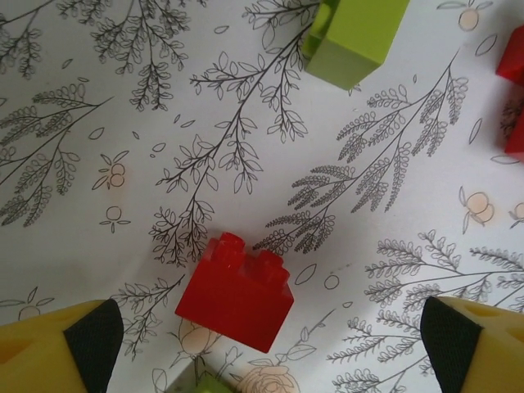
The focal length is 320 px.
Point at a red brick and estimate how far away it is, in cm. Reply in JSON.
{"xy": [237, 291], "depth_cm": 9.8}
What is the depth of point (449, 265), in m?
0.133
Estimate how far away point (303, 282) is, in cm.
12.9
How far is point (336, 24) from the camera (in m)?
0.092
